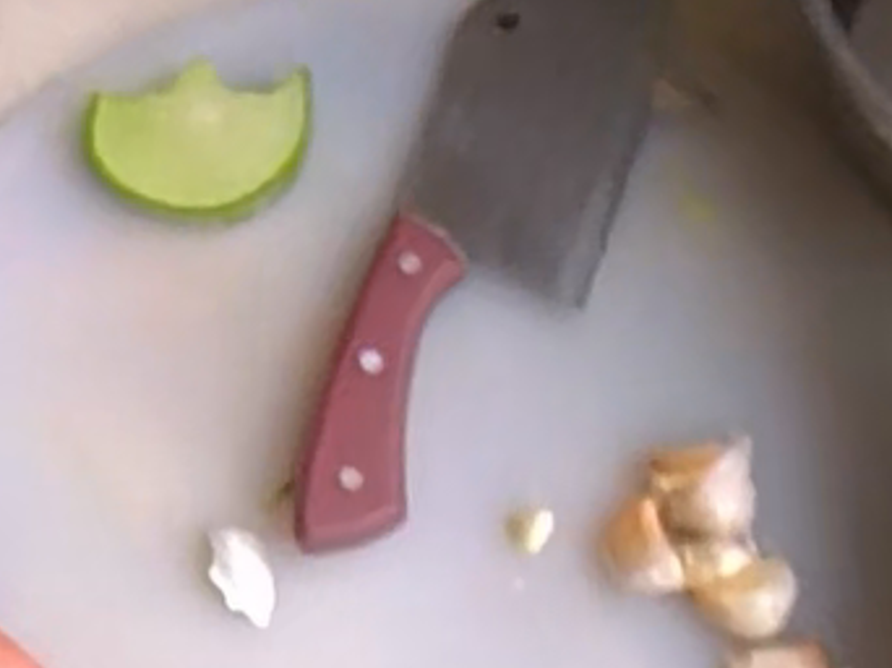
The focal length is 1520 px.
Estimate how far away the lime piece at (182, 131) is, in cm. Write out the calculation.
Edges: (81, 137), (309, 137)
True span ≈ 8.3 cm
Apparent span = 309 − 81 = 228 px
Distance = focal length × true span / apparent span = 1520 × 8.3 / 228 = 55.3 cm
